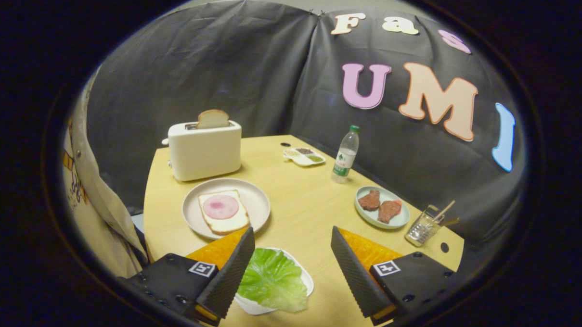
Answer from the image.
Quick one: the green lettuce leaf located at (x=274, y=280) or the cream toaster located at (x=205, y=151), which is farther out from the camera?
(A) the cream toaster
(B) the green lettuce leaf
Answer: A
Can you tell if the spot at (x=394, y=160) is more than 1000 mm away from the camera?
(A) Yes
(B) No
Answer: B
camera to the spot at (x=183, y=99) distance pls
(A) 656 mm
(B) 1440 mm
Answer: A
